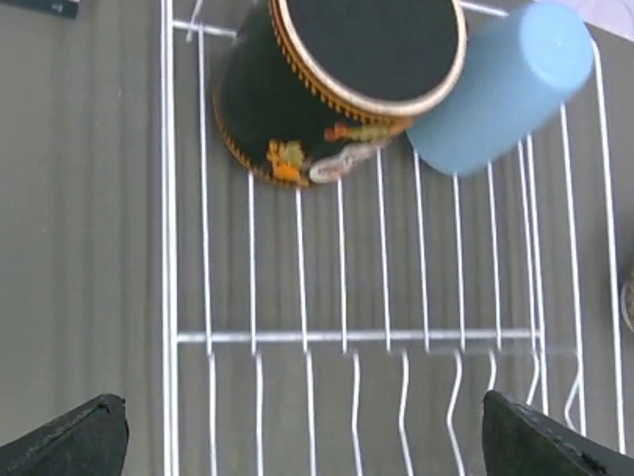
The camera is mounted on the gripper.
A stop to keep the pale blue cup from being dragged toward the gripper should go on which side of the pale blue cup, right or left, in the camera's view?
Left.

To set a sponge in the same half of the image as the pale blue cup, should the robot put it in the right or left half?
Right.

